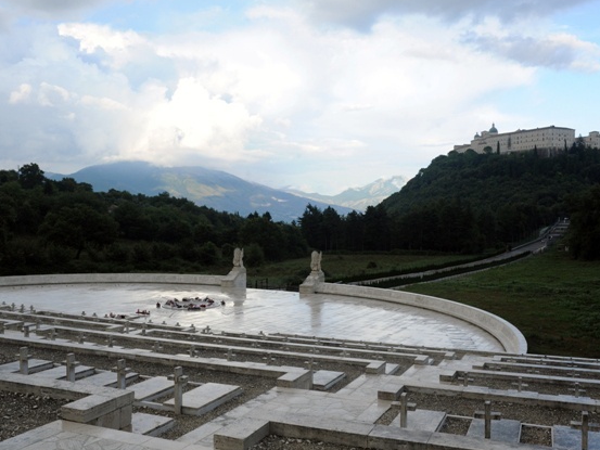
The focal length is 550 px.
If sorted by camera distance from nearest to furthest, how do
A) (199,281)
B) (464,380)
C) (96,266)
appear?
(464,380) < (199,281) < (96,266)

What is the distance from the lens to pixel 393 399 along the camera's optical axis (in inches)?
355

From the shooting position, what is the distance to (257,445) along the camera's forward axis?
667cm

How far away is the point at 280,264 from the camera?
6569 cm

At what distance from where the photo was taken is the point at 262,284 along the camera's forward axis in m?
40.7

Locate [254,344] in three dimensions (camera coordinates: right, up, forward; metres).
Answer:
(-1.23, -3.23, 14.95)

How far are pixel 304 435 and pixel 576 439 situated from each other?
11.6 feet

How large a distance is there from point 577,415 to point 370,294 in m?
20.8

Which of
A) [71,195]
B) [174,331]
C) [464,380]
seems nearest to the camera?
[464,380]

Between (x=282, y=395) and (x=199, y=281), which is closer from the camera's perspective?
(x=282, y=395)

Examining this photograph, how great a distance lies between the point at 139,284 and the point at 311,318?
1596 centimetres

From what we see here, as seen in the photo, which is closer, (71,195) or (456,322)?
(456,322)

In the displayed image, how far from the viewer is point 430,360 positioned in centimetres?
1389

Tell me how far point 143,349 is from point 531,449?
32.8 ft

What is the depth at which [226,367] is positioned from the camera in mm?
10923

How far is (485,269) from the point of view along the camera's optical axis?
56481mm

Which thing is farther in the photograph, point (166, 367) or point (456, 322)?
point (456, 322)

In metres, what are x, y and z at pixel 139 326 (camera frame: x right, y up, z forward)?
(-5.24, -3.33, 18.08)

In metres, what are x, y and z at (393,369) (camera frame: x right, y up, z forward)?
(2.09, -3.24, 12.42)

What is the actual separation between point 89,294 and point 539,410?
2625 cm

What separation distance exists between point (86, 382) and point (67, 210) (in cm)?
4740

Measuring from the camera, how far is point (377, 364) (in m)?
11.7

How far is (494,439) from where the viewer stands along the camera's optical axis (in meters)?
7.04
